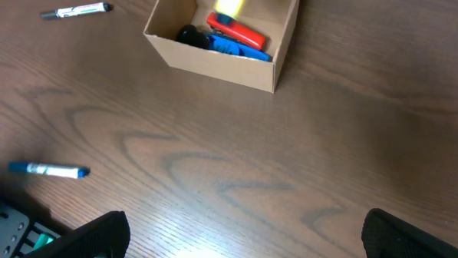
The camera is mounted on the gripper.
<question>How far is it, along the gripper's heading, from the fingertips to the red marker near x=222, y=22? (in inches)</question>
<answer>14.6 in</answer>
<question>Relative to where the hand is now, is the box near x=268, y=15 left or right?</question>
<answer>right</answer>
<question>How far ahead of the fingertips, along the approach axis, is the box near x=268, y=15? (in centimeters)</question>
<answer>41.6 cm</answer>
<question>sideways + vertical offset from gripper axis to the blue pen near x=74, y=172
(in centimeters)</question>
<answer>left: 28.2 cm, then down: 15.1 cm</answer>
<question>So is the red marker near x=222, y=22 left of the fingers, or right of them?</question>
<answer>left</answer>
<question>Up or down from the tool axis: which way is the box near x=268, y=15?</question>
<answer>up</answer>
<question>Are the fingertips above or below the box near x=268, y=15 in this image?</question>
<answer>below</answer>
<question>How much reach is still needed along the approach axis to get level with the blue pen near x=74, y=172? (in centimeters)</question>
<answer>27.3 cm</answer>
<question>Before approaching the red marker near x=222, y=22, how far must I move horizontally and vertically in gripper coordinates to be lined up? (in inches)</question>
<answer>left: 1.4 in, then up: 2.9 in</answer>
